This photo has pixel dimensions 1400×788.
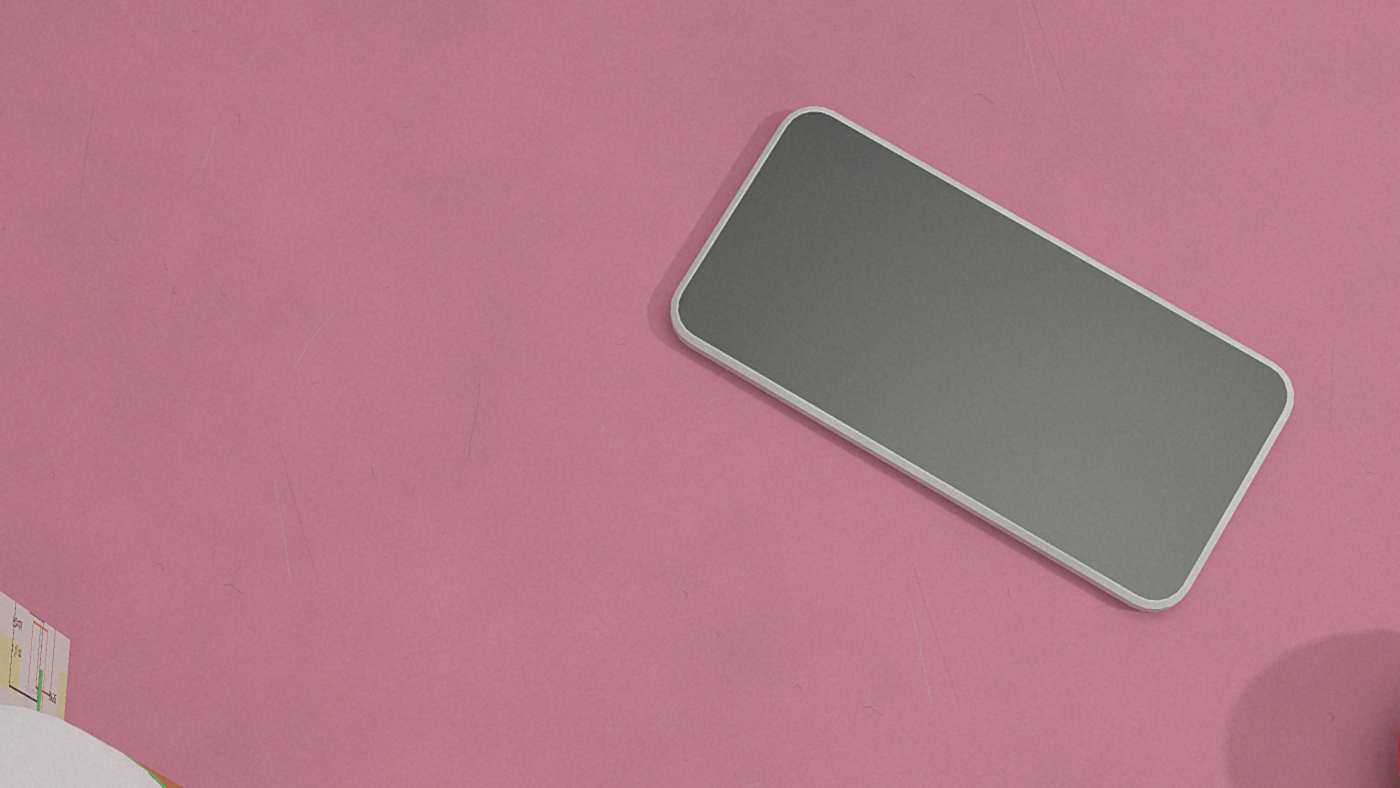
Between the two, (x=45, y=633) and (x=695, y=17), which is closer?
(x=45, y=633)

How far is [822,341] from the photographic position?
2.513ft

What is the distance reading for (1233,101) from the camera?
79.0 centimetres

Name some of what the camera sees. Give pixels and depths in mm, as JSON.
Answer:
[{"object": "phone", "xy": [983, 358], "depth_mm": 765}]

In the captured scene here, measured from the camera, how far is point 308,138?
2.586ft

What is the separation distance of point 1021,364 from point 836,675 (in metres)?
0.094

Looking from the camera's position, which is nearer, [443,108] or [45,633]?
[45,633]

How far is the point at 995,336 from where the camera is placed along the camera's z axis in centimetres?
76.6

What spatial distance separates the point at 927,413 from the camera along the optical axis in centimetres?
76.1

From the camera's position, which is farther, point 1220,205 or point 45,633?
point 1220,205

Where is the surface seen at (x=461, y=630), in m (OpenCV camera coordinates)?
(-0.062, 0.061, 0.757)

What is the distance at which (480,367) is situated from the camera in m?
0.773

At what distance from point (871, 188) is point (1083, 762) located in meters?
0.160

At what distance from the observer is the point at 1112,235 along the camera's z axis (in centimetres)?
78.1

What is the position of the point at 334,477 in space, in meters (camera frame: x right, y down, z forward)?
(-0.096, 0.022, 0.767)

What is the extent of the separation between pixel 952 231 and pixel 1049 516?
8.0 centimetres

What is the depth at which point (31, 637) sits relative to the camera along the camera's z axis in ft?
2.342

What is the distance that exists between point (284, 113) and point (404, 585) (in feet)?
0.438
